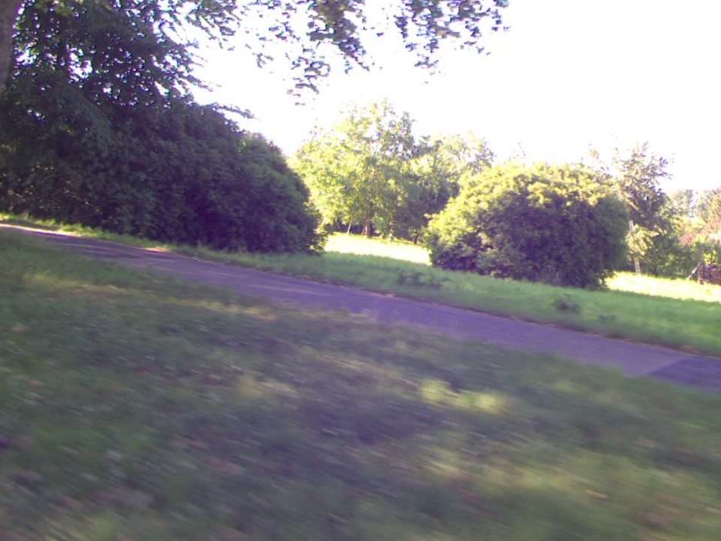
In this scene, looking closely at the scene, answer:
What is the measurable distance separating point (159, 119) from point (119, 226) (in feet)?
16.5

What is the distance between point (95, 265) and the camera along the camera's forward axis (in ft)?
37.8

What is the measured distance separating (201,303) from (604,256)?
29.8 m

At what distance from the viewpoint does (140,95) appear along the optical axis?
26925mm

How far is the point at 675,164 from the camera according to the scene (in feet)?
168

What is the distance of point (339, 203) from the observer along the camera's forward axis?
2456 inches

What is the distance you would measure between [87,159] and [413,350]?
19129mm

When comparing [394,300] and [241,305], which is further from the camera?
[394,300]

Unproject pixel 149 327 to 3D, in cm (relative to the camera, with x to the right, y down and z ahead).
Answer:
(-193, 51, 722)

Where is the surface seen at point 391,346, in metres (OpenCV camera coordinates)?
(0.33, 0.73, 7.47)

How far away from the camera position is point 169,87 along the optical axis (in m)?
27.2

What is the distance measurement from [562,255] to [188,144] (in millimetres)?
17253

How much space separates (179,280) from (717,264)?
50106 millimetres

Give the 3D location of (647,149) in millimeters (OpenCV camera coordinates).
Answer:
(21614, -8704, 52963)

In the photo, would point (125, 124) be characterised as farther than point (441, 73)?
Yes

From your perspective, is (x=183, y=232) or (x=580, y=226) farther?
(x=580, y=226)

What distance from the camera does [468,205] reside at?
119ft

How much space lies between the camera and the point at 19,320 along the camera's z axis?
6.98m

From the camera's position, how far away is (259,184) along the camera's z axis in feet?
81.8

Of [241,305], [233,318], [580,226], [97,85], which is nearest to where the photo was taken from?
[233,318]

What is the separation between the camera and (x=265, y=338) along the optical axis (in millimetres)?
6979

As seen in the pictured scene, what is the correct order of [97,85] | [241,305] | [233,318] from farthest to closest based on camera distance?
[97,85] → [241,305] → [233,318]

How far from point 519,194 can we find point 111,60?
17.7 meters
